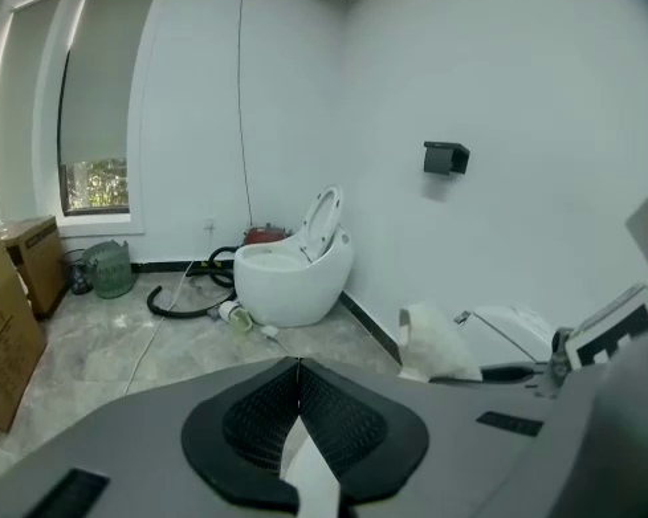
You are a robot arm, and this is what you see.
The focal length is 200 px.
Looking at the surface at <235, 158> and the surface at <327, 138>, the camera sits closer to the surface at <235, 158>.
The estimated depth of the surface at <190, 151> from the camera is 4 feet.
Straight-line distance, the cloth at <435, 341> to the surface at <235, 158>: 5 feet.
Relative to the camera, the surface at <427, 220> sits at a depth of 3 feet.
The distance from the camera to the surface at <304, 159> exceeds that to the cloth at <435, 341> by 5 feet.
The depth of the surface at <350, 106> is 4 feet.
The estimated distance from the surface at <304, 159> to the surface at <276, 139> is 1 foot.
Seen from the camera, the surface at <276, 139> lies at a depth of 5 feet.
